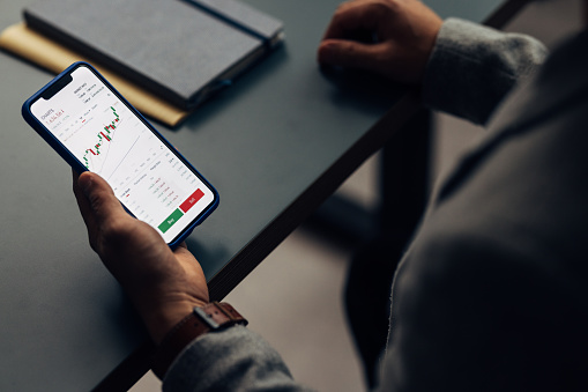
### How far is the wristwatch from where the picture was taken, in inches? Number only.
26.7

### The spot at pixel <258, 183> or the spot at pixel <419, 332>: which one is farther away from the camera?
spot at pixel <258, 183>

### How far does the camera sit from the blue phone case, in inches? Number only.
28.1

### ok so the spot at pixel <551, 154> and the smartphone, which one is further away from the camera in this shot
smartphone

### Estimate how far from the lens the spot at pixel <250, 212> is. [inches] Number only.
30.4

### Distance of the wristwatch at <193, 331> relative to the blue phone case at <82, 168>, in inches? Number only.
5.7

